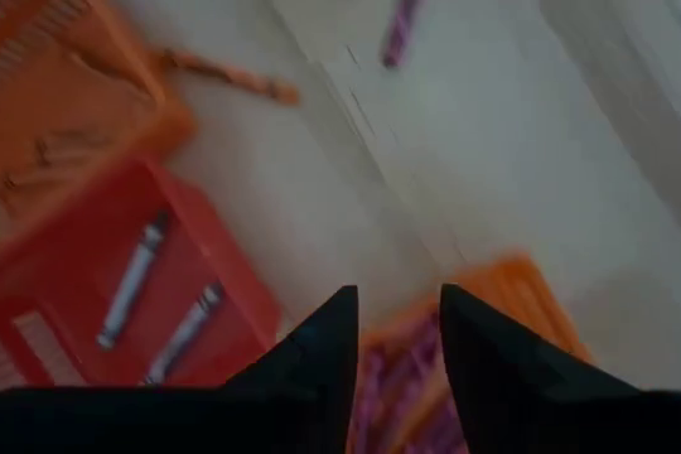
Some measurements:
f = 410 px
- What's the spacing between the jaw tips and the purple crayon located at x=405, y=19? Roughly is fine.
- 16 cm
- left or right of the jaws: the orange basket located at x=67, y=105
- left
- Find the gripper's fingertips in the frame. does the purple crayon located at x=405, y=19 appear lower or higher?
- higher
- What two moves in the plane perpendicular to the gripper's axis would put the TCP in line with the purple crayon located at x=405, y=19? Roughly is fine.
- 1 cm right, 8 cm up
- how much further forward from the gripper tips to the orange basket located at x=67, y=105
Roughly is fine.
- 15 cm
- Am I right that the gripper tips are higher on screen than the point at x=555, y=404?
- yes
